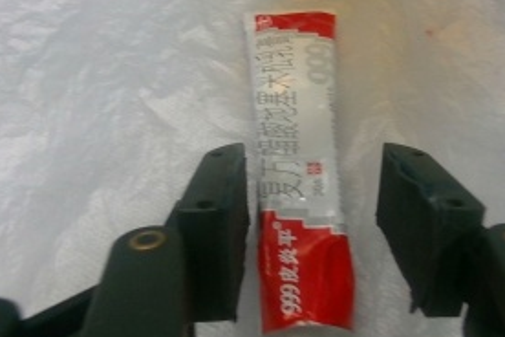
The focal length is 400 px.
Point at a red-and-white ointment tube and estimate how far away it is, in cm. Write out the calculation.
Location: (304, 262)
Edges: (261, 219), (341, 214)
Span in the image = √((341 − 261)² + (219 − 214)²) = 80 px
Physical span ≈ 2.0 cm
Distance = focal length × physical span ÷ span in the image = 400 × 2.0 ÷ 80 = 10.0 cm
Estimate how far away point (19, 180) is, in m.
0.114
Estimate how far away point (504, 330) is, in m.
0.065
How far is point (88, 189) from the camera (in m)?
0.115
